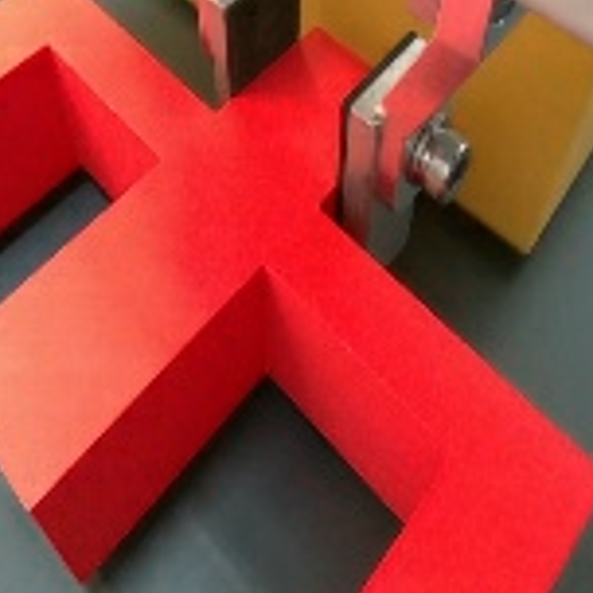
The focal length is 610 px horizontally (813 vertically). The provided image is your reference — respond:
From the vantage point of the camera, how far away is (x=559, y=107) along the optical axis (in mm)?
133

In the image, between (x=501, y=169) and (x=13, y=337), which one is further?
(x=501, y=169)

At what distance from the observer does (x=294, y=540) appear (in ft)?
0.422

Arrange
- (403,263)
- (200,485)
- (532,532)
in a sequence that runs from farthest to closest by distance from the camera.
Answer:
1. (403,263)
2. (200,485)
3. (532,532)

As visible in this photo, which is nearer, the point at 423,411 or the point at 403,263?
the point at 423,411

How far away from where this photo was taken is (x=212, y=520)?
0.426 feet

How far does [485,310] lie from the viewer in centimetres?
15.7

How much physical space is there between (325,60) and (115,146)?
5.8 cm

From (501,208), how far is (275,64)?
0.064 m

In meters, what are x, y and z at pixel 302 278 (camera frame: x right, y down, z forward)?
(0.001, -0.003, 0.126)

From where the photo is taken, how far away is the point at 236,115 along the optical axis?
5.82 inches

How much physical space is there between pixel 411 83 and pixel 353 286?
0.032 metres

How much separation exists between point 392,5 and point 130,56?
0.067m

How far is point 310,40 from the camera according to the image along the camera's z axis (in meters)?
0.161

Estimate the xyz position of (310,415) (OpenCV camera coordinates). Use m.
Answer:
(0.003, 0.021, 0.139)

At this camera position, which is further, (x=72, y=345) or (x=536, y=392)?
(x=536, y=392)

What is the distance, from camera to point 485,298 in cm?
15.8

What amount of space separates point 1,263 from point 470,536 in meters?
0.131

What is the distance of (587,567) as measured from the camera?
0.128 m

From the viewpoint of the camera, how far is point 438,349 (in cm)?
11.8

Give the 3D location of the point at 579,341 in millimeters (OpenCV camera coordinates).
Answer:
(71, 9, 154)

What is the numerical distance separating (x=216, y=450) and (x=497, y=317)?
0.075 metres

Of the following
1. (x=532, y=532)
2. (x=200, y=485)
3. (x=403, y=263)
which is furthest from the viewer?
(x=403, y=263)
